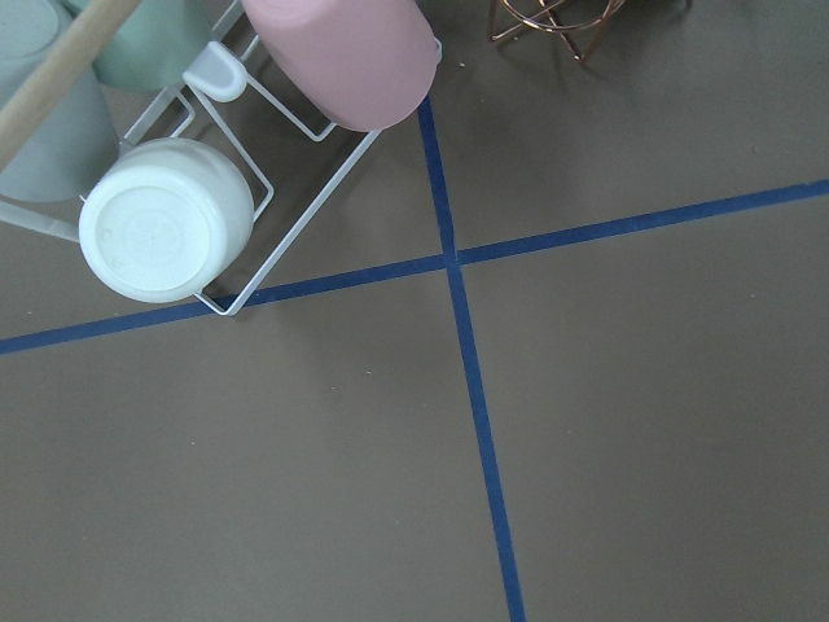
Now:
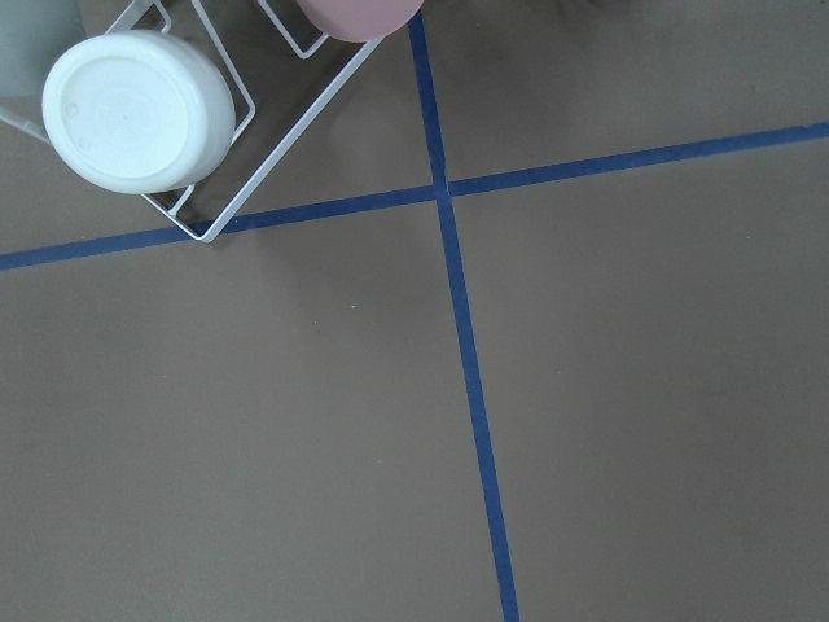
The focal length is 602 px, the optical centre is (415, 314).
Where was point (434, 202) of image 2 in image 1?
[444, 271]
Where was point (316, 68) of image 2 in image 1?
[329, 149]
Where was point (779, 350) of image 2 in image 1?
[788, 405]
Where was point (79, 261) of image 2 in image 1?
[113, 335]
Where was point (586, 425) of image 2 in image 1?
[599, 483]
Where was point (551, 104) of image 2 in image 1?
[554, 173]
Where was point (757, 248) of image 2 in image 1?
[762, 305]
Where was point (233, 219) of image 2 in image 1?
[255, 293]
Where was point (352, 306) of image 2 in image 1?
[369, 372]
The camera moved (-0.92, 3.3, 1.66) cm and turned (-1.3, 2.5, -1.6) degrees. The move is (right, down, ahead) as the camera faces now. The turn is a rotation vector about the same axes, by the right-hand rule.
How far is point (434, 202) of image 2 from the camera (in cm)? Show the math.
Match in image 1: (444, 271)
Lens distortion: small
With the camera's turn undone = (444, 271) rotated by (1.3, -2.5, 1.6) degrees = (419, 258)
Shift in y = 258 − 202 = 56 px
Pixels from centre = 258 − 314 = -56 px
Depth = (focal length × move down − pixels from centre × move ahead) ÷ shift = (602 × 3.3 − (-56) × 1.66) ÷ 56 = (1986.6 − (-92.96)) ÷ 56 = 2079.56 ÷ 56 = 37.1 cm
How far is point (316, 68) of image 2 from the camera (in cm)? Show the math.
Match in image 1: (329, 149)
Lens distortion: small
With the camera's turn undone = (329, 149) rotated by (1.3, -2.5, 1.6) degrees = (306, 130)
Shift in y = 130 − 68 = 62 px
Pixels from centre = 130 − 314 = -184 px
Depth = (focal length × move down − pixels from centre × move ahead) ÷ shift = (602 × 3.3 − (-184) × 1.66) ÷ 62 = (1986.6 − (-305.44)) ÷ 62 = 2292.04 ÷ 62 = 37.0 cm
